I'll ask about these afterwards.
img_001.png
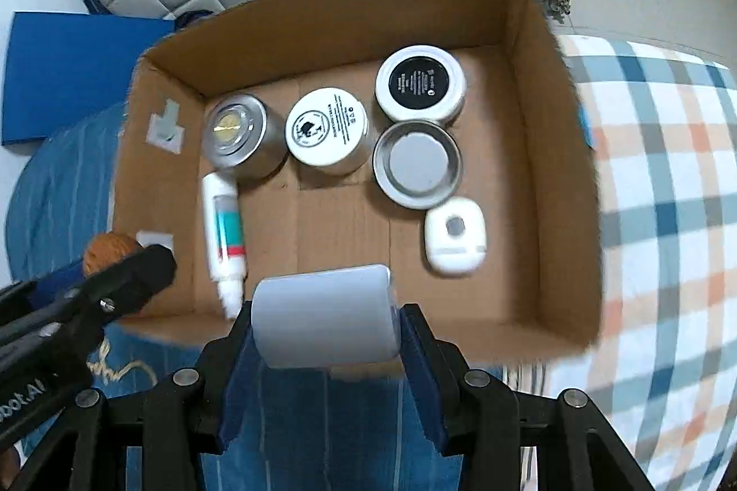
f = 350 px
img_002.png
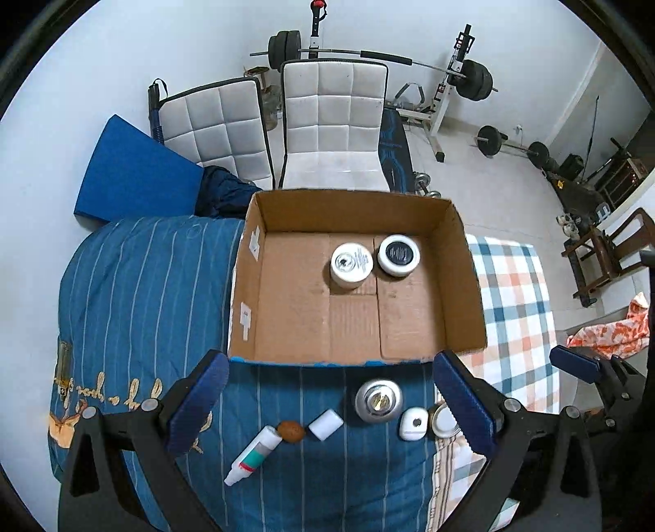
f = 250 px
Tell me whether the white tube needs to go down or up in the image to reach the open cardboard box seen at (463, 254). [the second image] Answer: Up
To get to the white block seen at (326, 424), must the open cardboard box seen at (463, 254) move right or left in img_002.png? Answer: Left
